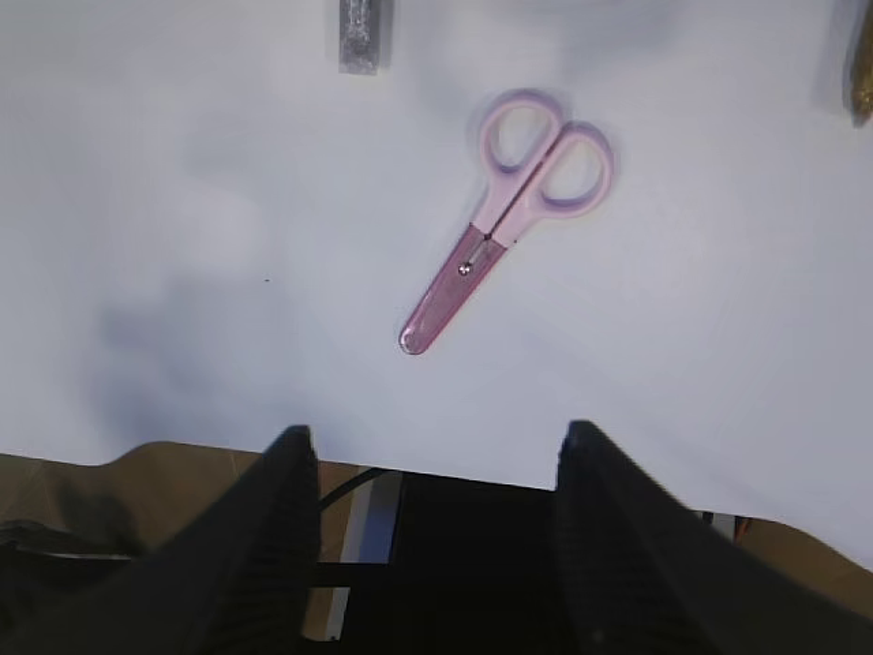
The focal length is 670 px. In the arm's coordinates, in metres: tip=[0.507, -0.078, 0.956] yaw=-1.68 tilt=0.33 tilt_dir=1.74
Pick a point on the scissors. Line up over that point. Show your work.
Scissors: pixel (508, 213)
Where the gripper would land: (554, 174)
Gap right in the picture ~ -0.015 m
Gap up in the picture ~ -0.017 m
Picture right, in the arm's axes = (cos(yaw), sin(yaw)) = (cos(-1.68), sin(-1.68)) = (-0.109, -0.994)
Picture up, in the arm's axes = (-sin(yaw), cos(yaw)) = (0.994, -0.109)
Move = gap right * picture right + gap up * picture up = -0.015 * (-0.109, -0.994) + (-0.017) * (0.994, -0.109) = (-0.015, 0.017) m
New position = tip + move = (0.507, -0.078) + (-0.015, 0.017) = (0.492, -0.061) m
Length of the move = sqrt((-0.015)**2 + 0.017**2) = 0.023 m
Lined up before moving (within 0.02 m)? 0.023 >= 0.02, so no
